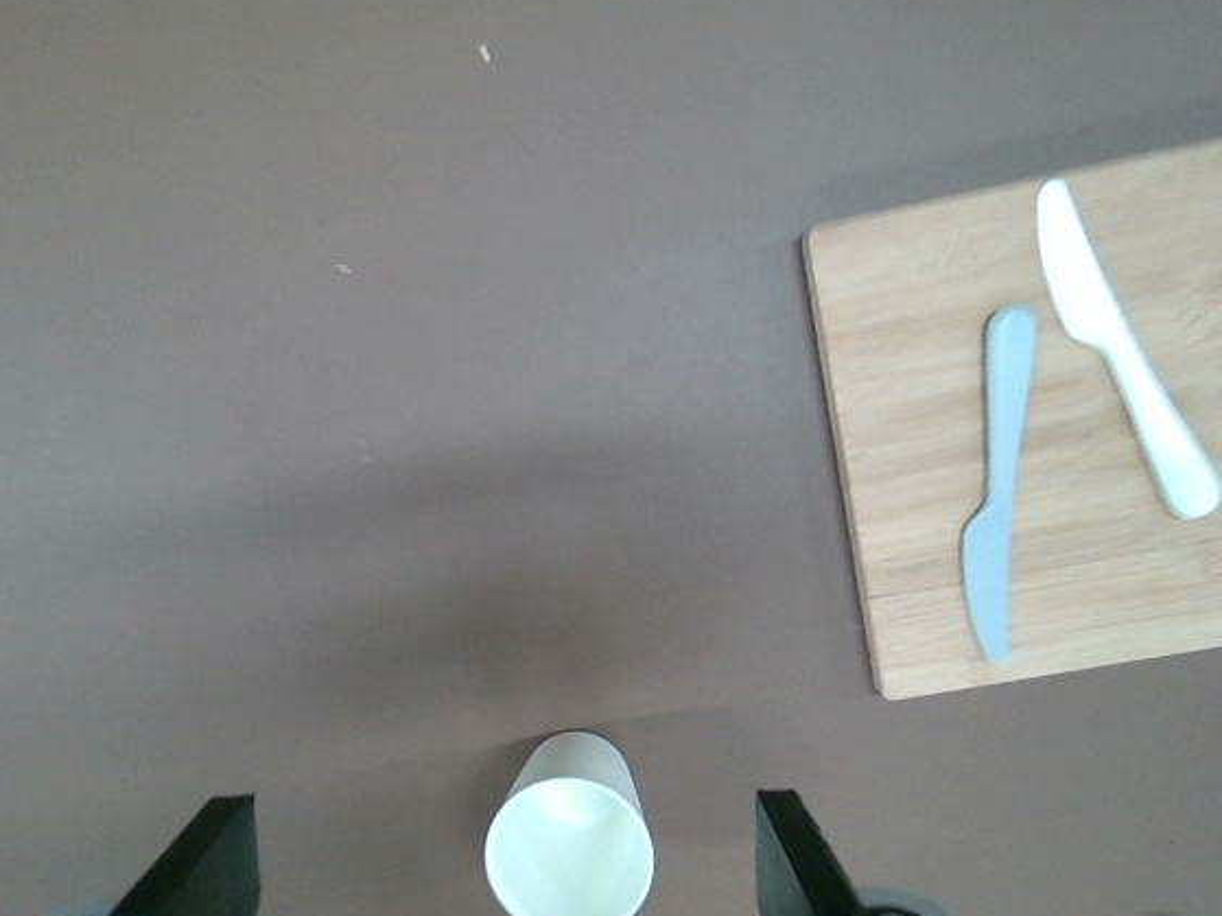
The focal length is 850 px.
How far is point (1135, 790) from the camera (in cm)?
43.2
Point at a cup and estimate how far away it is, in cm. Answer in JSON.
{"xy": [569, 849], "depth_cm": 43.3}
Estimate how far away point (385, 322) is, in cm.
43.2
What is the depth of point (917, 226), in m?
0.396
